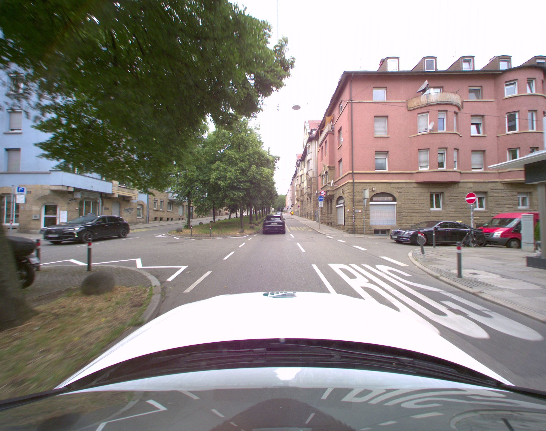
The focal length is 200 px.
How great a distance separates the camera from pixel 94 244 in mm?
5625

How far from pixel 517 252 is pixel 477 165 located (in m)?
14.7

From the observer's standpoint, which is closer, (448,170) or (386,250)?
(386,250)

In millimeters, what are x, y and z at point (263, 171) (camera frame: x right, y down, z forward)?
(-1109, -3617, 17558)

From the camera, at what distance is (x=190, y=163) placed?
519 cm

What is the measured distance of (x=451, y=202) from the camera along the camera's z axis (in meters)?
18.2

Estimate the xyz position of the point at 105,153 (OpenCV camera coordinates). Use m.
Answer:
(-3.66, -1.28, 4.37)

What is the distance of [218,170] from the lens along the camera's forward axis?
57.1ft

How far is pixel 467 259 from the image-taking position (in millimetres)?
6880

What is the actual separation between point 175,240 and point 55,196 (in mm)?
12539

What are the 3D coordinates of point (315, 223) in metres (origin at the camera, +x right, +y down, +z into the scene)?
(5.80, 1.34, 30.95)

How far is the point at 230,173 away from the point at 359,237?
11.4 metres

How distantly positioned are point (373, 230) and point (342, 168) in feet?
22.4

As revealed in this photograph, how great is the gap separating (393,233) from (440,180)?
31.7 ft

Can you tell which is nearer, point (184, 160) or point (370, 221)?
point (184, 160)

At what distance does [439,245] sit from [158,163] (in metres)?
14.6

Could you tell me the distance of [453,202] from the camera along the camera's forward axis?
59.9ft

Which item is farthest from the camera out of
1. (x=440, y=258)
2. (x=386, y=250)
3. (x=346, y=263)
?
(x=386, y=250)

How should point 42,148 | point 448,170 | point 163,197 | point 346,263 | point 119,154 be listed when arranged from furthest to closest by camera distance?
point 163,197 → point 448,170 → point 346,263 → point 119,154 → point 42,148

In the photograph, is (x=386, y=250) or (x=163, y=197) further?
(x=163, y=197)

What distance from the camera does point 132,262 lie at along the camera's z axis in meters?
6.84

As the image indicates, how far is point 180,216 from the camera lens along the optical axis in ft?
128

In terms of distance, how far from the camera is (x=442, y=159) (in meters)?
18.1
